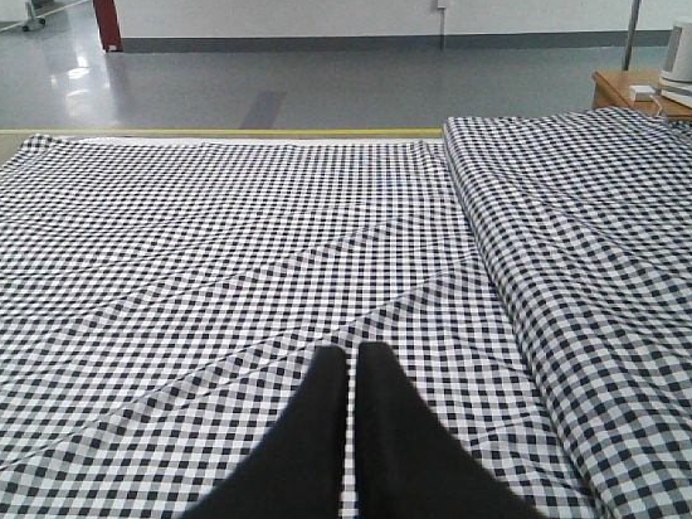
Input: Need to know how much deeper point (5, 242) is than point (371, 408). Reply in plain English.
Output: I'd say 104 centimeters.
Input: Please tell me whether point (48, 246) or point (232, 294) is farther from the camera. Reply in plain English.
Output: point (48, 246)
Input: Would point (130, 176) be farther from the viewpoint than point (68, 221)? Answer yes or no.
Output: yes
Input: What's the depth of point (350, 260) in this frame? Reply in plain English.
Output: Approximately 103 centimeters.
Input: What's the spatial distance between point (68, 221) and point (232, 294)? Reply in plain English.
Output: My estimate is 45 centimeters.
